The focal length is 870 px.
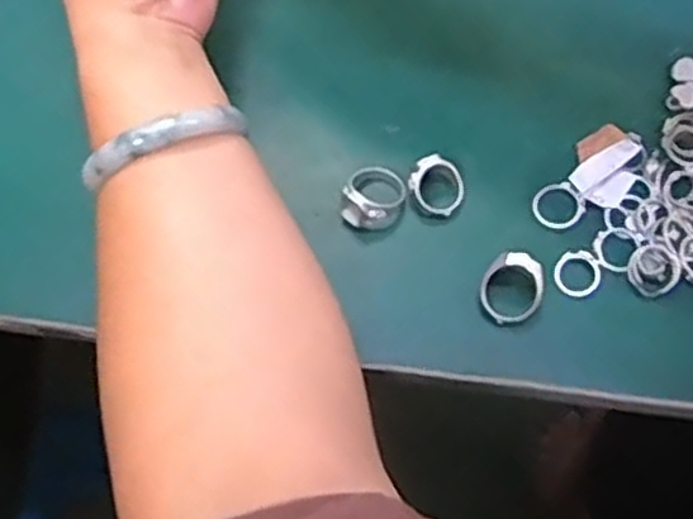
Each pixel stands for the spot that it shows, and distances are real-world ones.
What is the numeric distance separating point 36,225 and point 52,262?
0.062 ft

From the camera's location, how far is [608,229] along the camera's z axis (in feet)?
1.23

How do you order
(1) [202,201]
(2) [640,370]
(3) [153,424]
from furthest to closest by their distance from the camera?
1. (2) [640,370]
2. (1) [202,201]
3. (3) [153,424]

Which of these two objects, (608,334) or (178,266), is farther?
(608,334)

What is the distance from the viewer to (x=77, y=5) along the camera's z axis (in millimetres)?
346

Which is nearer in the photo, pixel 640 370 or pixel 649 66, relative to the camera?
pixel 640 370

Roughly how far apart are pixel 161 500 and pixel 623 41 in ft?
0.97

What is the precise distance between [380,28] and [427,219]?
0.332 feet

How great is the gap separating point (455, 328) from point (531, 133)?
10.0 cm

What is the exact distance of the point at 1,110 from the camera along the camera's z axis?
1.350 feet

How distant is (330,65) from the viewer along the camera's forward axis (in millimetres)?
411

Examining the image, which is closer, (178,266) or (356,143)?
(178,266)

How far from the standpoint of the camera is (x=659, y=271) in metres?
0.36

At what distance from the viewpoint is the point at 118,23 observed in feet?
1.12

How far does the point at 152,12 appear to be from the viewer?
1.155 ft

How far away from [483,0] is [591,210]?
11.9cm

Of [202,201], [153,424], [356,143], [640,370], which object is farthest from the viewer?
[356,143]

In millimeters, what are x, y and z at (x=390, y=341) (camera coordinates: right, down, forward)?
(19, 34, 363)

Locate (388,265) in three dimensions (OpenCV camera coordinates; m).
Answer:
(0.018, 0.002, 0.375)

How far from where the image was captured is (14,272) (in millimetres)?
378

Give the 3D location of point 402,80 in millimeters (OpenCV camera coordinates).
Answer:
(27, -85, 407)

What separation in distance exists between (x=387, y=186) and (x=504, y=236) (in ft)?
0.19

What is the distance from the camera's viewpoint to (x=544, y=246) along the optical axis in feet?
1.23
